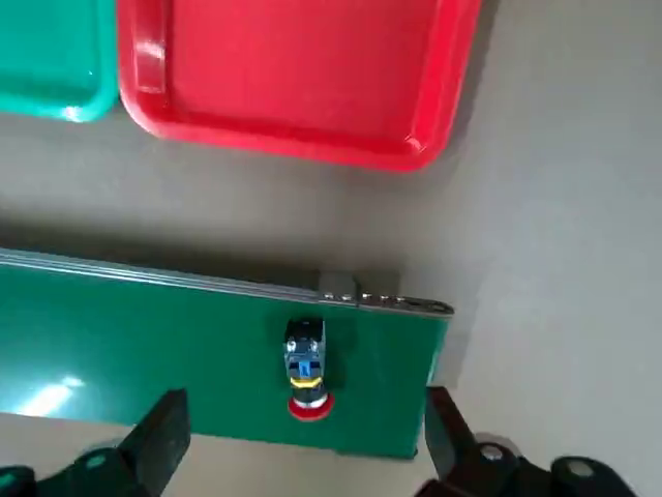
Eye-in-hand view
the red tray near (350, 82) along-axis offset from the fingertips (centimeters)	19.9
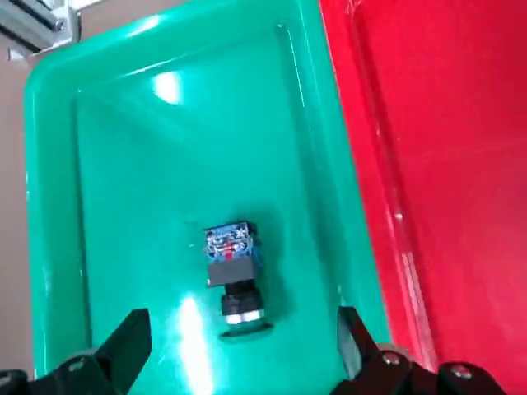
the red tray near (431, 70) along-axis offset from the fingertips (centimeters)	8.9
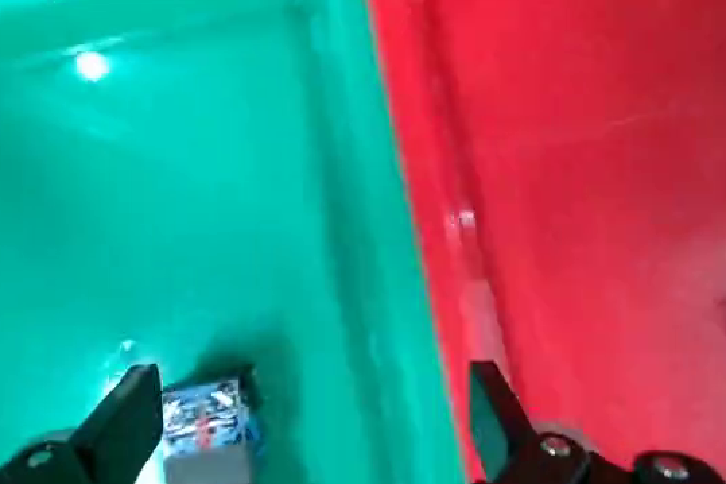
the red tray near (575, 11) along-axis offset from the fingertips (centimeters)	9.0
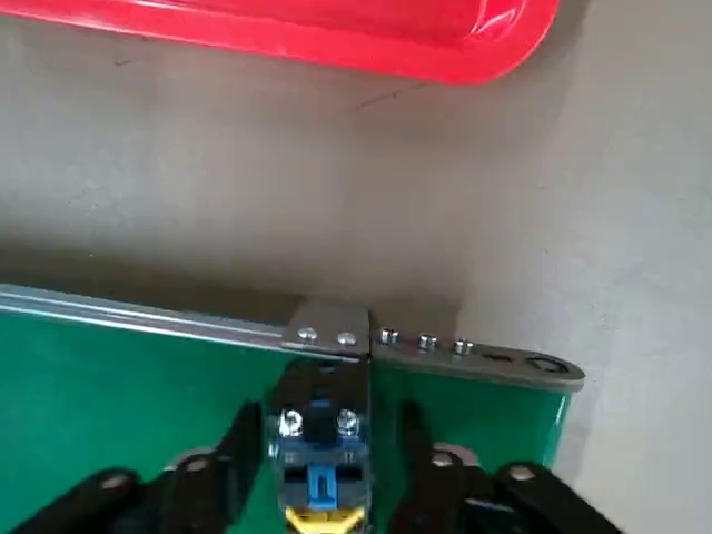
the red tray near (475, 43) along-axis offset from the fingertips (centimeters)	4.2
